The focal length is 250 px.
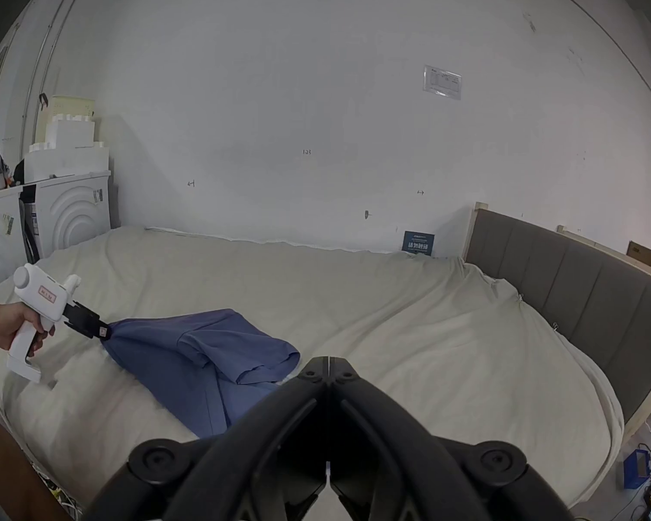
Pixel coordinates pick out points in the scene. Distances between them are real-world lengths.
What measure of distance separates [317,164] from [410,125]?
0.523 meters

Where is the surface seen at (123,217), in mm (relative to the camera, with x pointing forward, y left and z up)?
(1267, 1352, 272)

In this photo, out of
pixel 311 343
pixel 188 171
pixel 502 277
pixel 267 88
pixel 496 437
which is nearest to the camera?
pixel 496 437

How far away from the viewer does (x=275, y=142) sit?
3.684 ft

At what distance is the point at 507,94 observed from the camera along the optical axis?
95.3cm

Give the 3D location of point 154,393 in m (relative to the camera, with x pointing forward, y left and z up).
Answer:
(0.304, 0.283, -0.222)

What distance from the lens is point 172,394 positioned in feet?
1.020

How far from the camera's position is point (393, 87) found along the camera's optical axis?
3.310 feet

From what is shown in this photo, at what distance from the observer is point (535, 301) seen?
0.620 m

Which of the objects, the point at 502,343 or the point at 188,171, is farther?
the point at 188,171

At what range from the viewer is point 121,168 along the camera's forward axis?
1.159 m

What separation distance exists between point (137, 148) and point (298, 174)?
1.061 m

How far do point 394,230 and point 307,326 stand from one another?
871 mm

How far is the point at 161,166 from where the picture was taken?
1163 millimetres

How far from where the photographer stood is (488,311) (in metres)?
0.635

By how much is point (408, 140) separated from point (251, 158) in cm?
80.5

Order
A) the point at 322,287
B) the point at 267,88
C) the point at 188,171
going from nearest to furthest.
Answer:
the point at 322,287, the point at 267,88, the point at 188,171

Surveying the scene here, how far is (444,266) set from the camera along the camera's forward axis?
1031 mm

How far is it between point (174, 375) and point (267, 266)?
56.4cm

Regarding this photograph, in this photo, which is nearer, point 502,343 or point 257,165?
point 502,343

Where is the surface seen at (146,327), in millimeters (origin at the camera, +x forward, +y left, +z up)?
(390, 351, -134)

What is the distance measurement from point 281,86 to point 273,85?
0.047 metres

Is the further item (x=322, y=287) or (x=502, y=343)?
(x=322, y=287)
